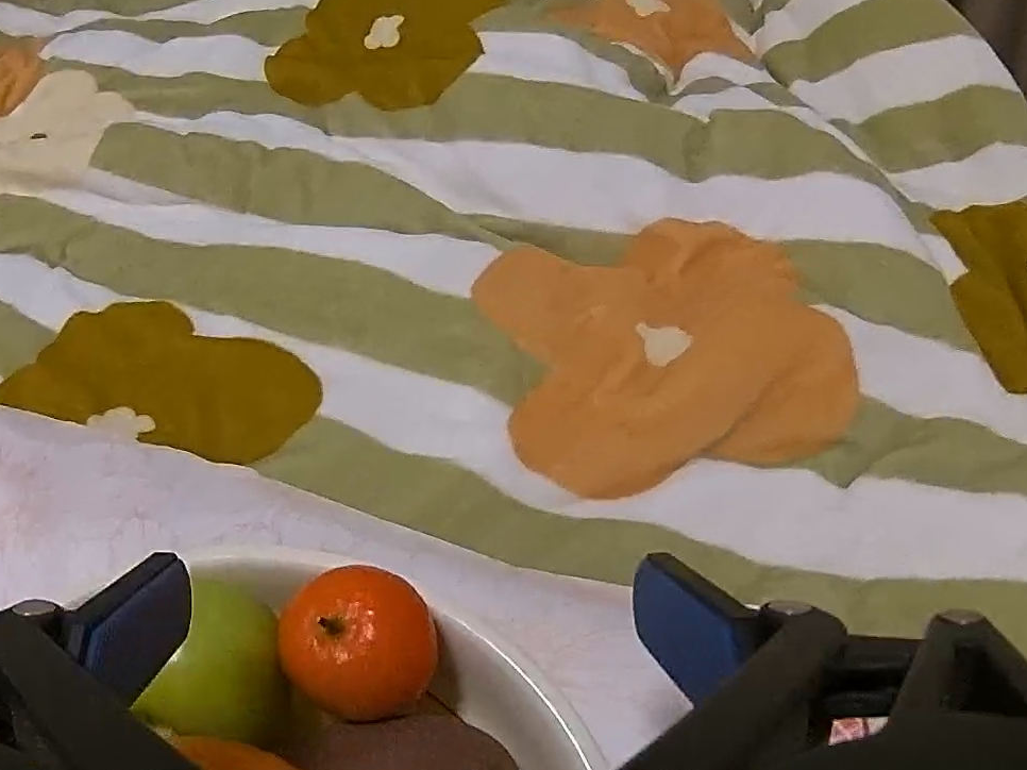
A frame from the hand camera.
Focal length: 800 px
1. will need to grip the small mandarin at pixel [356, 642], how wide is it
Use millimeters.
It measures about 40 millimeters.
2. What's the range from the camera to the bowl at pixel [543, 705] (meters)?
Close to 0.180 meters.
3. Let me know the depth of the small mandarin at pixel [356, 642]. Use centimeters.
The camera is 17.6 centimeters from the small mandarin at pixel [356, 642].
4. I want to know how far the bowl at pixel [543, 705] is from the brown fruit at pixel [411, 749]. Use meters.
Somewhere around 0.034 meters.
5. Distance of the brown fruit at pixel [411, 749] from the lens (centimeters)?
Its depth is about 17.1 centimeters.
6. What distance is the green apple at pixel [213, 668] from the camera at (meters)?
About 0.180 meters.
